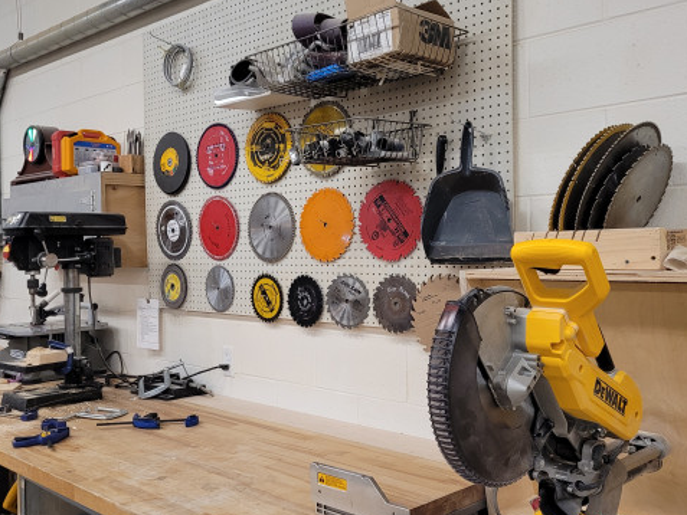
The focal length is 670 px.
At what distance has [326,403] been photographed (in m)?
2.17

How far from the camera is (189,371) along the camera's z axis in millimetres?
2643

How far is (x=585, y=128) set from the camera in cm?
160

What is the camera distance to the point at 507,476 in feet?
3.21

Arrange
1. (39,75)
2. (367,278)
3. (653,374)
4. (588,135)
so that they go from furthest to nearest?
(39,75), (367,278), (588,135), (653,374)

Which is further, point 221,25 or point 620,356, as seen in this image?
point 221,25

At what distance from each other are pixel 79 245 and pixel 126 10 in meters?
1.00

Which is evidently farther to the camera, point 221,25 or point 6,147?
point 6,147

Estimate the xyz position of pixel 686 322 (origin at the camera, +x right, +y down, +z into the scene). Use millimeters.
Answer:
(653, 125, 1308)

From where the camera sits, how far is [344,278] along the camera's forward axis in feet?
6.71

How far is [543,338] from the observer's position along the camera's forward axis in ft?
3.04

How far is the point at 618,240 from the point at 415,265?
26.2 inches

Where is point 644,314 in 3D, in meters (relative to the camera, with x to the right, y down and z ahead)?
(0.60, 0.11, 1.36)

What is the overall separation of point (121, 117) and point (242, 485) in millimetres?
1979

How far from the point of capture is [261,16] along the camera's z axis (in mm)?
2277

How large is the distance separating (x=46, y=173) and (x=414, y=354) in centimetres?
197

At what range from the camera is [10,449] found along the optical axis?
1.78 m

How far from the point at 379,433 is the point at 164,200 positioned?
1322 millimetres

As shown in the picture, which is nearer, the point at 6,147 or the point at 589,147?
the point at 589,147

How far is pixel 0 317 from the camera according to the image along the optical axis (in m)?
3.86

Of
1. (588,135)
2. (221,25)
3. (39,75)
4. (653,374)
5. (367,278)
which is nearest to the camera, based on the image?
(653,374)

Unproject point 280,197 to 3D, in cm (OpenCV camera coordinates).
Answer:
(-21, -20, 224)

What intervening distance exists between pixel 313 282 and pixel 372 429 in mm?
487
